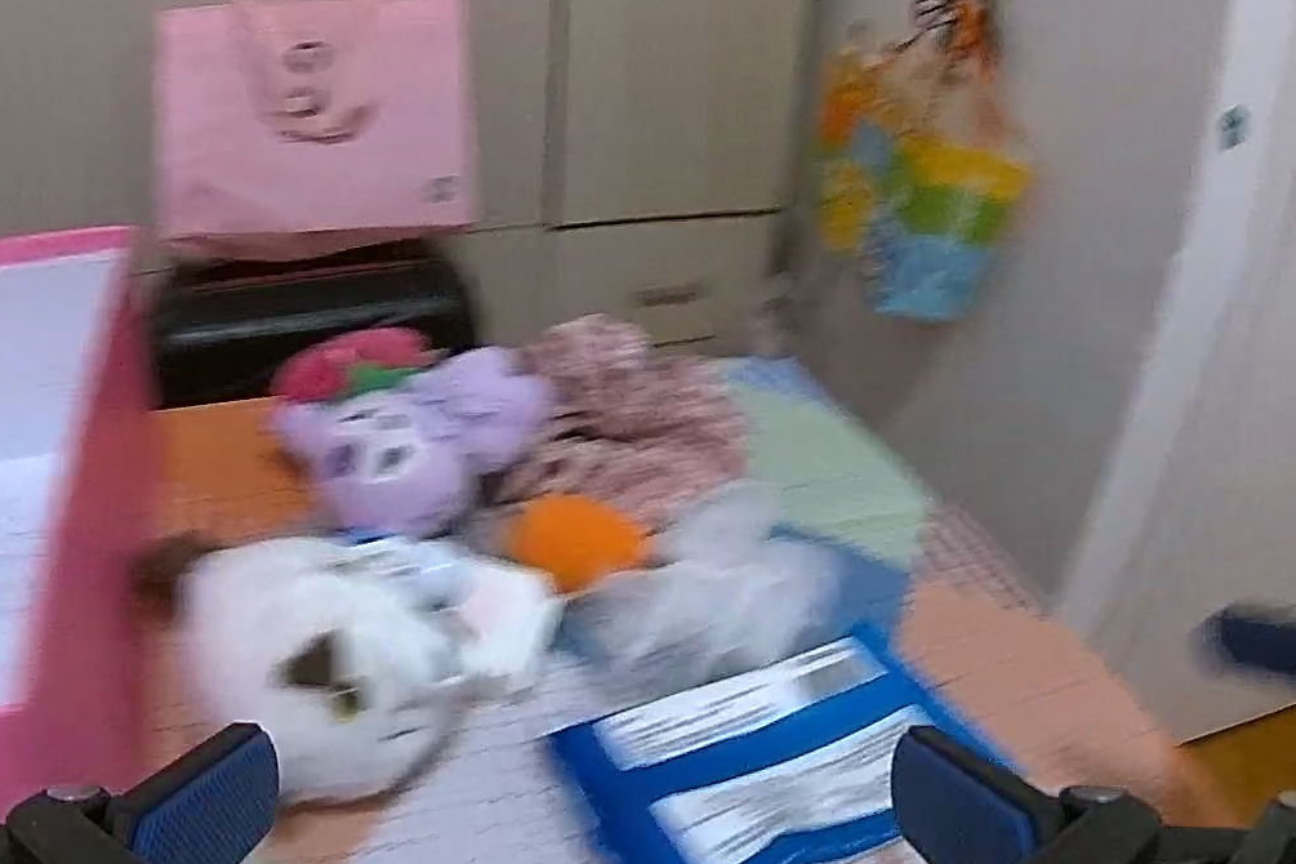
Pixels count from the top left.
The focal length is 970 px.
Compared with the orange sponge, is the purple plush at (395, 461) the object that calls for a narrower grip from the robot hand? -> no
With a close-up lens at one fixed working distance, which of the orange sponge or the purple plush would take more scanning to image completely? -> the purple plush
If you ran np.flipud on the photo, which side would the pink tote bag at (308, 123) appear on, left or right? -> left
